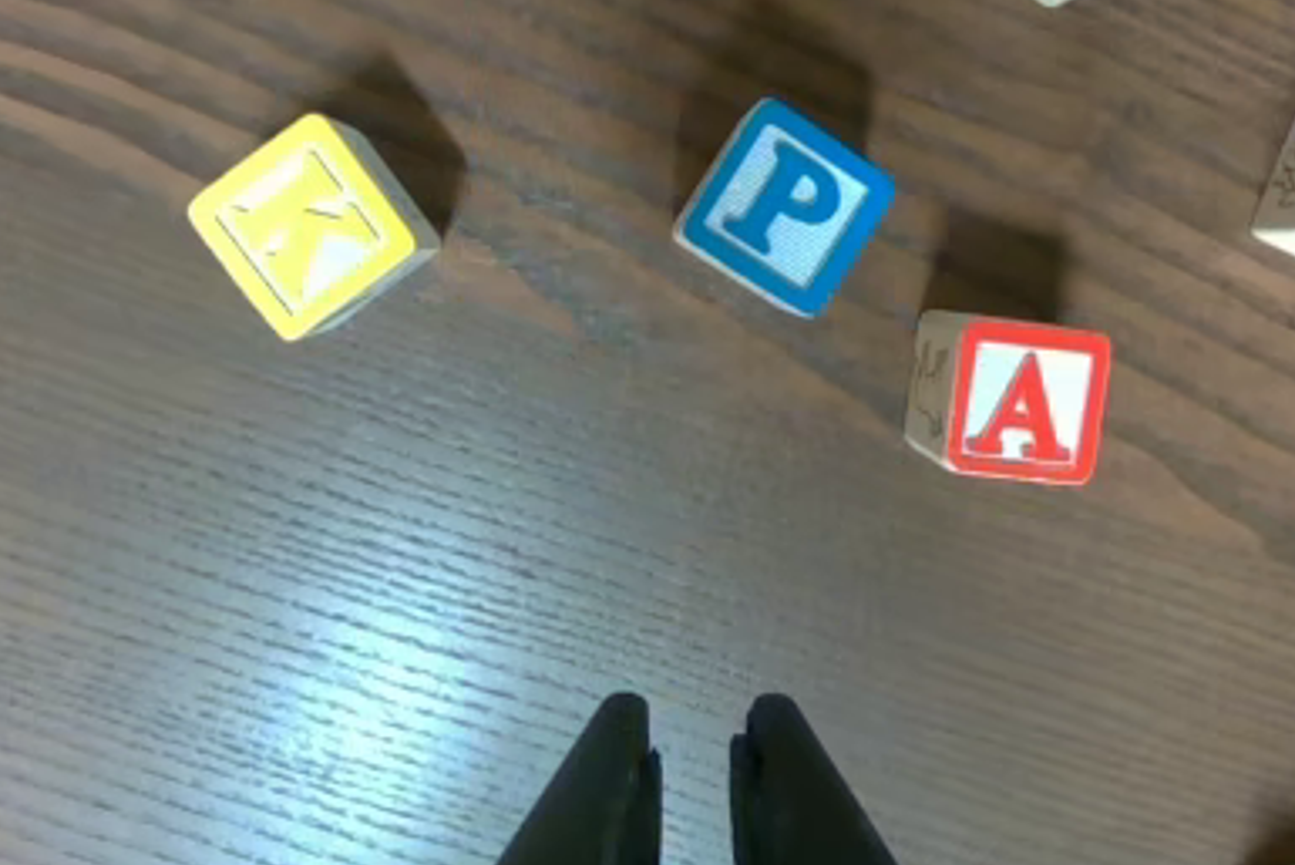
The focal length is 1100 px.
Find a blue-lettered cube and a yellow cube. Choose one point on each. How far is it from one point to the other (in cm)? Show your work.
Blue-lettered cube: pixel (788, 206), depth ≈ 19.9 cm
Yellow cube: pixel (317, 233), depth ≈ 19.3 cm
Gap across the image ≈ 8.4 cm
Depth gap = 19.9 − 19.3 = 0.6 cm
Straight-line distance = √(gap across the image² + depth gap²) = √(8.4² + 0.6²) = 8.4 cm
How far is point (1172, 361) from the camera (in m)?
0.238
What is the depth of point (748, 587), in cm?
23.7
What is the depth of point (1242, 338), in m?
0.239
